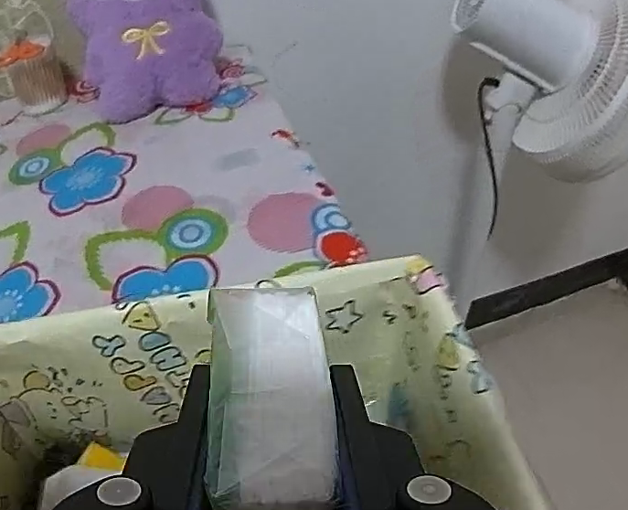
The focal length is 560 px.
1. Work out how far the spot at (609, 471) is from the camera's viewpoint.
1. 94.6 cm
2. 53.6 cm
3. 167.1 cm
4. 30.3 cm
1
2. Say the depth of the plastic-wrapped tissue pack at (269, 393).
1. 4.8 cm
2. 9.6 cm
3. 37.5 cm
4. 19.0 cm
2
3. Tell which is farther away: the spot at (452, 79) or the spot at (122, 283).
1. the spot at (122, 283)
2. the spot at (452, 79)
2
4. The spot at (213, 185): more than 26 cm from the lens or not?
1. No
2. Yes
2
5. depth from camera for the spot at (76, 13)
1. 105.5 cm
2. 48.3 cm
3. 230.3 cm
2
6. How far into the scene is the spot at (26, 458), counting from the camera?
1. 21.5 cm
2. 15.2 cm
1
